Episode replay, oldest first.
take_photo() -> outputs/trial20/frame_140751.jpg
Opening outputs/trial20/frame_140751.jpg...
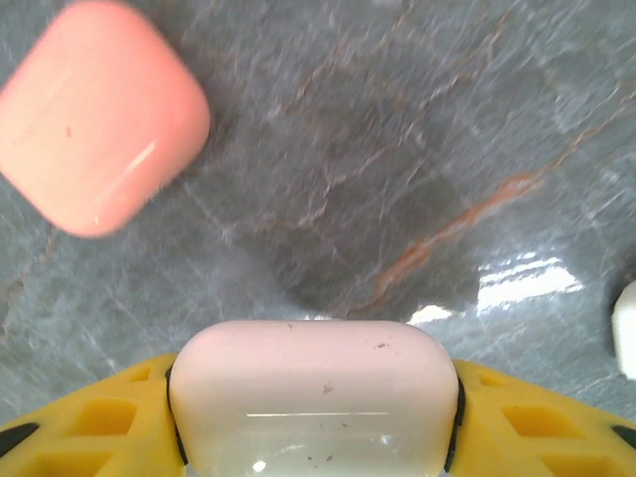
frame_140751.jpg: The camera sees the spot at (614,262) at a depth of 10.5 centimetres.
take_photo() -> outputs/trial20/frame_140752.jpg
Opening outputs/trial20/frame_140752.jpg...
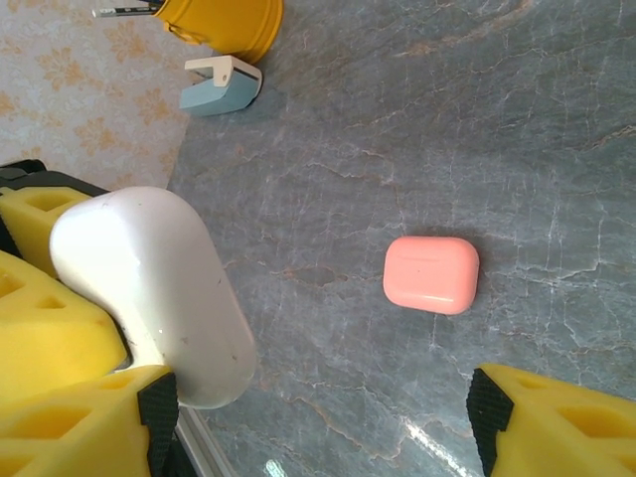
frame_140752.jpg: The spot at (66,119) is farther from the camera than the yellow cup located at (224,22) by 13.7 centimetres.
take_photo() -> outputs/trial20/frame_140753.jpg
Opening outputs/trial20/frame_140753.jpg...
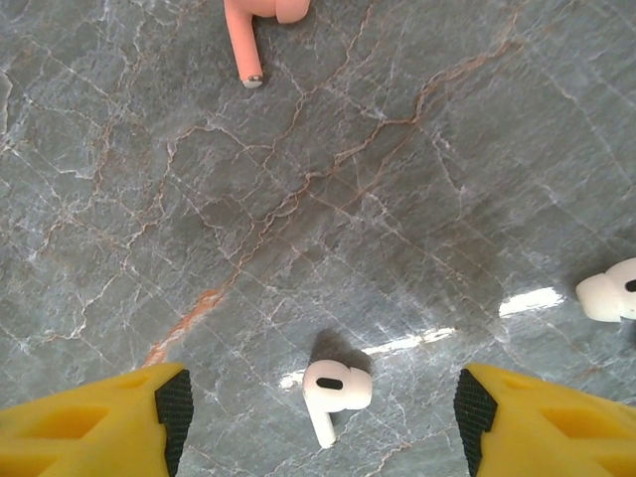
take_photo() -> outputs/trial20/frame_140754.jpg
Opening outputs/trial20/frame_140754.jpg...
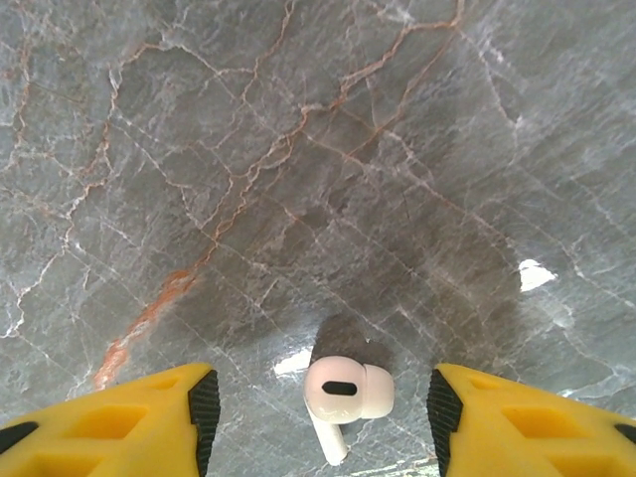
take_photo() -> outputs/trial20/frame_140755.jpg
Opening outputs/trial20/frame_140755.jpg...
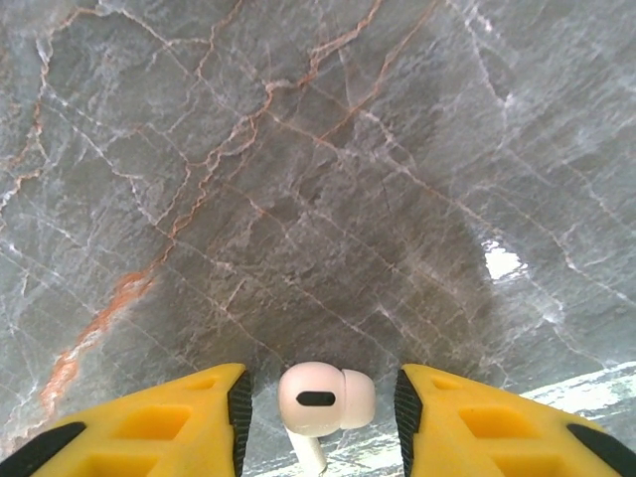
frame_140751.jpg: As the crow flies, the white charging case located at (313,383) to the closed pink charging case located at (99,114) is 8.1 centimetres.
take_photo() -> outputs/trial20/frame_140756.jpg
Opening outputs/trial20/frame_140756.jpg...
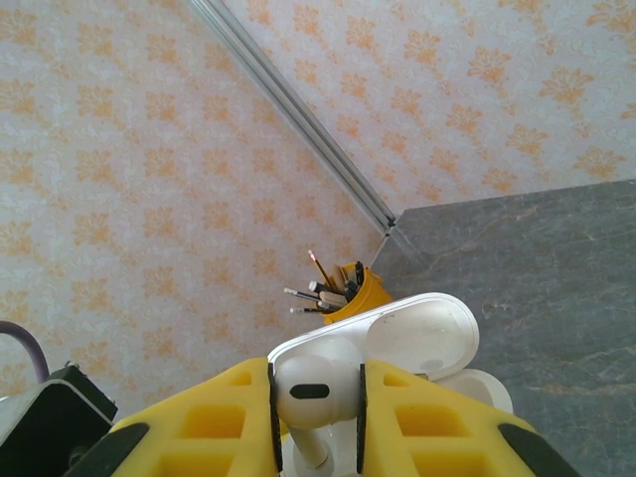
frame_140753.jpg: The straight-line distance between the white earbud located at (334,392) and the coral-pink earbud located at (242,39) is 10.3 centimetres.
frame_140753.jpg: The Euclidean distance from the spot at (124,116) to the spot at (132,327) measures 7.3 centimetres.
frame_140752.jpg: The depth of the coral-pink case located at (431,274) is 22.5 centimetres.
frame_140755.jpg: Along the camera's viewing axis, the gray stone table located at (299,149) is 7.6 centimetres out.
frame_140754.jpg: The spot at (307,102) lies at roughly 8.2 centimetres from the camera.
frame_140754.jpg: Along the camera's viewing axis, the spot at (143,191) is 9.4 centimetres out.
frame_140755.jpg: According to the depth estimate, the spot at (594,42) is 6.6 centimetres from the camera.
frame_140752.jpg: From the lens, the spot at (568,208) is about 19.9 centimetres away.
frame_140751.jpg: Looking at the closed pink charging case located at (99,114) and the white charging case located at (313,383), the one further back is the closed pink charging case.
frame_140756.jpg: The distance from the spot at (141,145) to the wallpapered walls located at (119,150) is 3.3 centimetres.
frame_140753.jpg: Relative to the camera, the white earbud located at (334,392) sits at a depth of 11.6 centimetres.
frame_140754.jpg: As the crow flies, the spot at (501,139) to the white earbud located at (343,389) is 6.4 centimetres.
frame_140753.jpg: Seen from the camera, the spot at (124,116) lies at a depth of 11.9 centimetres.
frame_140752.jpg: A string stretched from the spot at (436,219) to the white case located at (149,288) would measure 20.5 centimetres.
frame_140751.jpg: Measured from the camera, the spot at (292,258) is 12.0 centimetres away.
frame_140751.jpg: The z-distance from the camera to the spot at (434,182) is 10.6 centimetres.
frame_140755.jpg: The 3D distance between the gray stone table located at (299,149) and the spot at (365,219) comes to 1.9 centimetres.
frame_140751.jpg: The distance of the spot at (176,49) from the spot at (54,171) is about 4.6 centimetres.
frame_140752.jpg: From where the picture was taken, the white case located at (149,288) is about 8.2 centimetres away.
